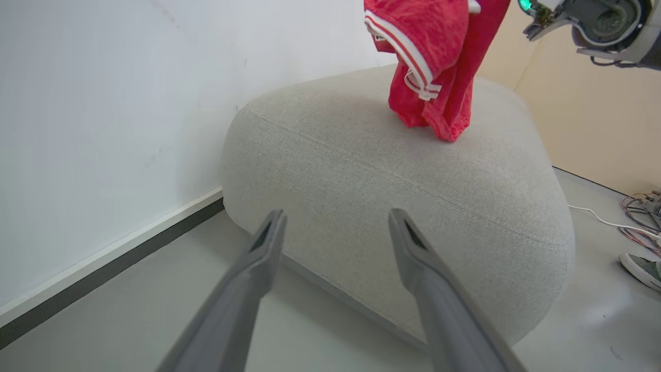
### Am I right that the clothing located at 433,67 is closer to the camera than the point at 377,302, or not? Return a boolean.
true

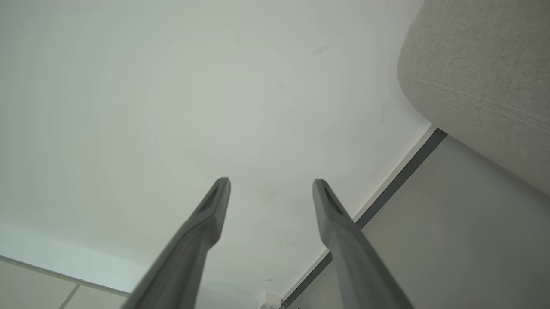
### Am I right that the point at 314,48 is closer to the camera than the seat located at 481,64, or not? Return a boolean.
false

